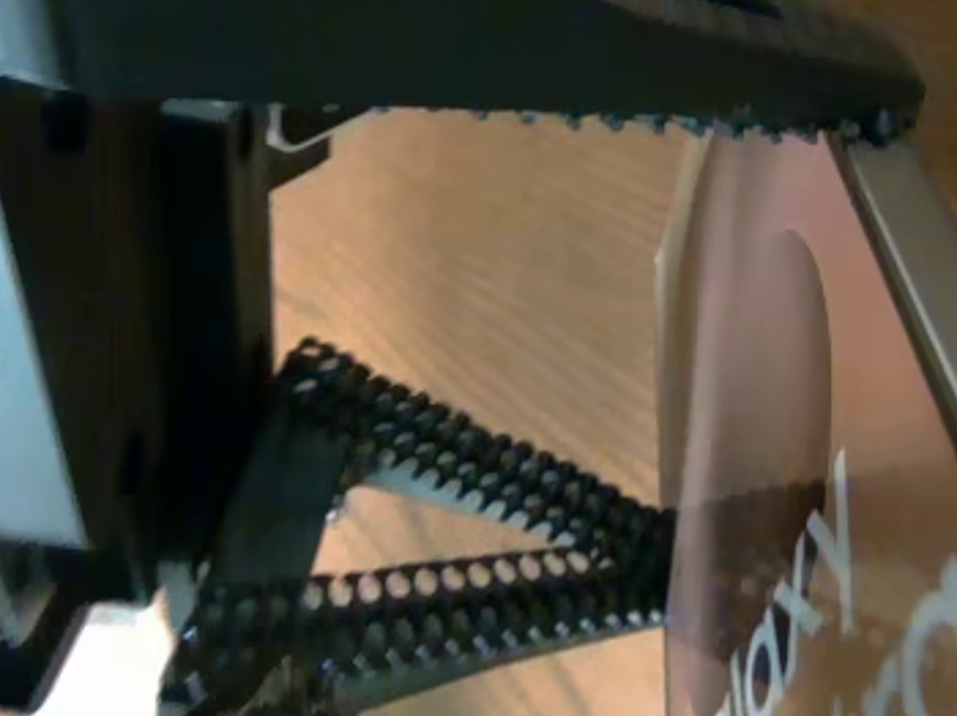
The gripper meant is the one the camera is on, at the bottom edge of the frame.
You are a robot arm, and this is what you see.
measured fingertip distance to the phone (metres): 0.04
